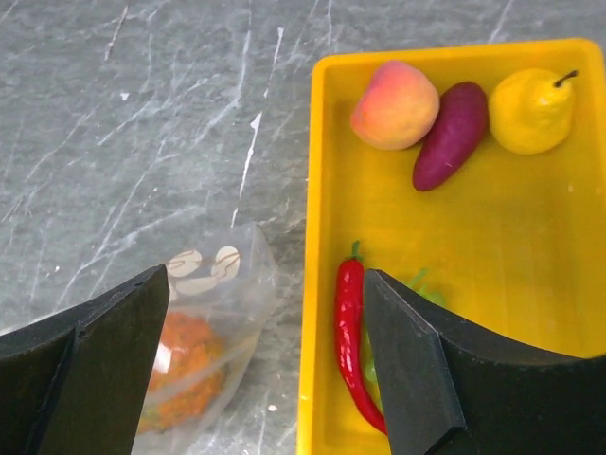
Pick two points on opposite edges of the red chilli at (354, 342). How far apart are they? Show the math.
Physical size ≈ 13.6 cm
Edge pixels: (343, 261), (365, 417)
Apparent size = √((365 - 343)² + (417 - 261)²) = 158 px
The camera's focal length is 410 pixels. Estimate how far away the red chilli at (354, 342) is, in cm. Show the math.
Distance from the camera = focal length · physical size / apparent size = 410 · 13.6 / 158 = 35.3 cm
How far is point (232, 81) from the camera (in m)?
0.480
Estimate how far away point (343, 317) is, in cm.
36.3
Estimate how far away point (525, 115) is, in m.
0.347
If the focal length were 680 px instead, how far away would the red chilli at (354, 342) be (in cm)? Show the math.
Distance from the camera = focal length · physical size / apparent size = 680 · 13.6 / 158 = 58.5 cm
